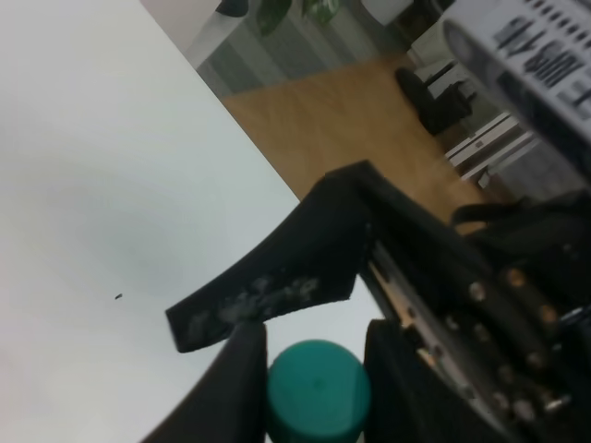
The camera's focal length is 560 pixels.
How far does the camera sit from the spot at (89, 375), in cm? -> About 38 cm from the camera.
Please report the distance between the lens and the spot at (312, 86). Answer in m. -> The spot at (312, 86) sits about 2.73 m away.
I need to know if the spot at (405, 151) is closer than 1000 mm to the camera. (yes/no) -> no
